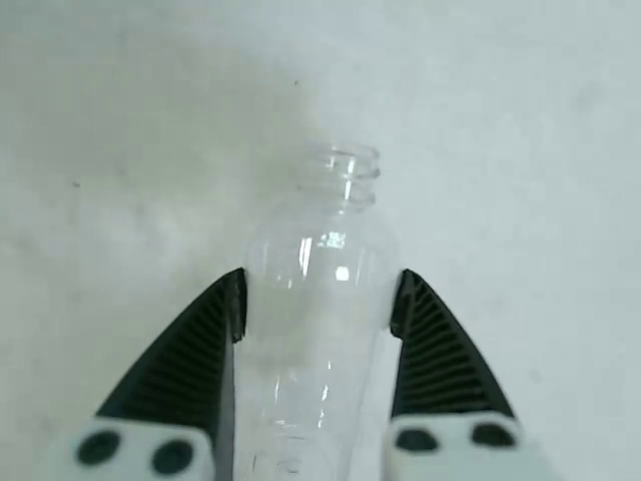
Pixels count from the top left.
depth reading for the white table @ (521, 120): 15.4 centimeters.
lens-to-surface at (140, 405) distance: 8.1 centimeters.
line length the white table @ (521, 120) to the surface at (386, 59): 5.1 centimeters.
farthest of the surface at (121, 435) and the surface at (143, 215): The surface at (143, 215).
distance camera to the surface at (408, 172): 15.7 centimeters.
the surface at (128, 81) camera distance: 13.8 centimeters.
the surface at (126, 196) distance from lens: 15.1 centimeters.
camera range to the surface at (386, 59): 14.3 centimeters.
